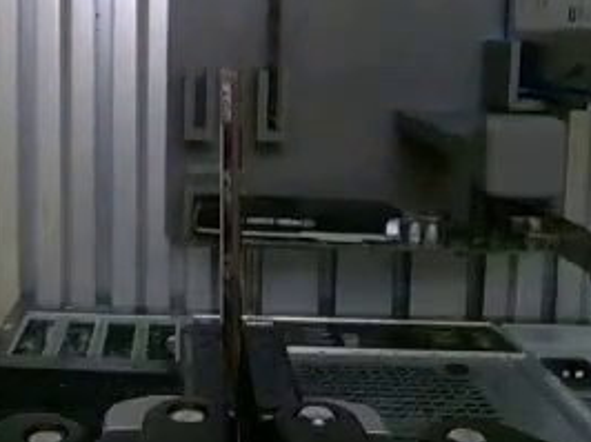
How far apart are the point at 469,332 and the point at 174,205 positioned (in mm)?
163

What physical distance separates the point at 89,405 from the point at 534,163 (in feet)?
0.601

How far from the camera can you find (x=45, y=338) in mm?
418

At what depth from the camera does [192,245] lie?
0.456 metres

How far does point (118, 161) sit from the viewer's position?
451mm

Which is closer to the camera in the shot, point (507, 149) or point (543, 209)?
point (507, 149)

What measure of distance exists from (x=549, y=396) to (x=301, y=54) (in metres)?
0.193

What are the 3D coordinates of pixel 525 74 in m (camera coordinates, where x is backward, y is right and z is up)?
(-0.433, 0.109, 0.071)

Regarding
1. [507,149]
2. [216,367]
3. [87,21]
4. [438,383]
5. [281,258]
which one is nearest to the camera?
[216,367]

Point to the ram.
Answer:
[227,192]

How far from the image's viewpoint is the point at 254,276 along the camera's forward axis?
0.469m

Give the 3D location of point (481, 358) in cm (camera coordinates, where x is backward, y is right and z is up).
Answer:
(-43.4, 8.4, -6.2)

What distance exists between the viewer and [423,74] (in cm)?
45.4

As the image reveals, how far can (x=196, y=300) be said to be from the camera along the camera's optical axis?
0.463 meters

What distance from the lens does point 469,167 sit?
1.134 ft

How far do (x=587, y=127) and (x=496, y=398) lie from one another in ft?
0.545

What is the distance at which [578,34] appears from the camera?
0.382 m

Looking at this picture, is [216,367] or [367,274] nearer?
[216,367]
